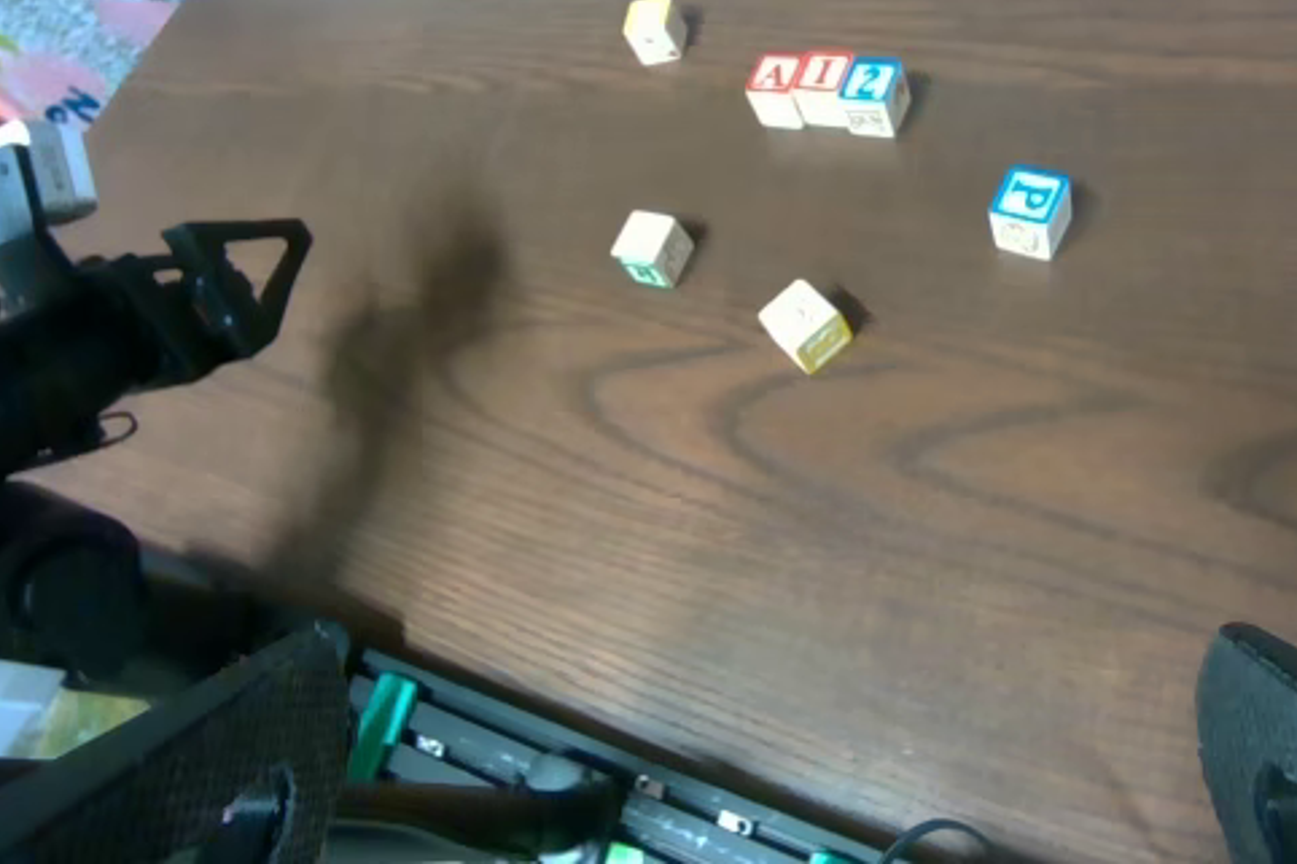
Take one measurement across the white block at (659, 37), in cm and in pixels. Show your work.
Physical size ≈ 4.1 cm
Edge pixels: (641, 1), (670, 59)
Size in pixels = sqrt((670 - 641)^2 + (59 - 1)^2) = 65 px
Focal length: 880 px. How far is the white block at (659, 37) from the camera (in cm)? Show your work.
Distance = focal length * physical size / size in pixels = 880 * 4.1 / 65 = 55.5 cm
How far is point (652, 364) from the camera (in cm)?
48.9
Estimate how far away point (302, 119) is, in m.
0.731
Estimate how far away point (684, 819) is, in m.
0.360
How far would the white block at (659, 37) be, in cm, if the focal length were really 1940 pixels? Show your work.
Distance = focal length * physical size / size in pixels = 1940 * 4.1 / 65 = 122.4 cm
